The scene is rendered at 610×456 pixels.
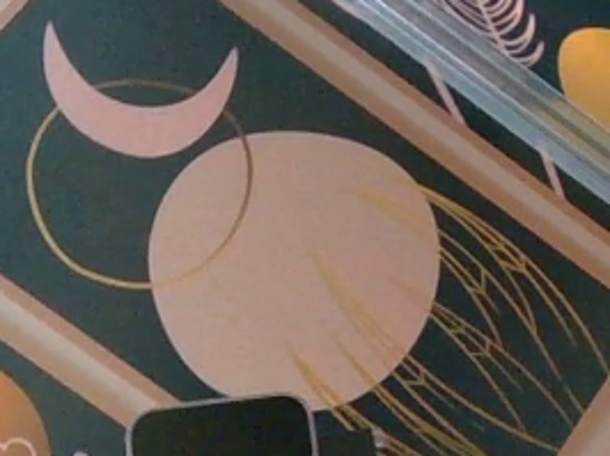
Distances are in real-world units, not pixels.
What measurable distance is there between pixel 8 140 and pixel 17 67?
0.07 m

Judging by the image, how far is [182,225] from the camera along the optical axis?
81.5 cm

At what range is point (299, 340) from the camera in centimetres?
79.1

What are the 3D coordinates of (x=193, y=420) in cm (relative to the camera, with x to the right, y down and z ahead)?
(-2.5, 4.4, 20.9)

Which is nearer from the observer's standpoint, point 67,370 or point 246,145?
point 67,370

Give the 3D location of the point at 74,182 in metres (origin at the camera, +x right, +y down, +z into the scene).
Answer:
(-0.192, -0.036, 0.822)

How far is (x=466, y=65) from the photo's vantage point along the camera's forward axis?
83.8 cm

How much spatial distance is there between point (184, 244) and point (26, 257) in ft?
0.42

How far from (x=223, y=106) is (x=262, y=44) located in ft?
0.22

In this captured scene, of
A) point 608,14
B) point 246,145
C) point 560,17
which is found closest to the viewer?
point 608,14

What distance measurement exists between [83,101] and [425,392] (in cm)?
38.8

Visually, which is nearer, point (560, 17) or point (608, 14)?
point (608, 14)

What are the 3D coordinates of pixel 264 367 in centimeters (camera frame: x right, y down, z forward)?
(-3.3, 12.0, 78.5)

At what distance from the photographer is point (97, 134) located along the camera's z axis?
0.83 m

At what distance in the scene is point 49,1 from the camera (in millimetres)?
862

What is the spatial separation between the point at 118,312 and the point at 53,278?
6.0 cm

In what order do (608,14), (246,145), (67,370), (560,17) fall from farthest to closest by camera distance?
(246,145) → (67,370) → (560,17) → (608,14)

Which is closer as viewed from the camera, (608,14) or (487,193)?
(608,14)

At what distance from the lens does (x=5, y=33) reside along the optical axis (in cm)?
85.3

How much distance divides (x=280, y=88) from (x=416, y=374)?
0.28 metres

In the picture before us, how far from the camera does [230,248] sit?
31.93 inches

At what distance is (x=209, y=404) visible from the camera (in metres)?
0.21

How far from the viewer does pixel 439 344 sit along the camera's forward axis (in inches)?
31.17
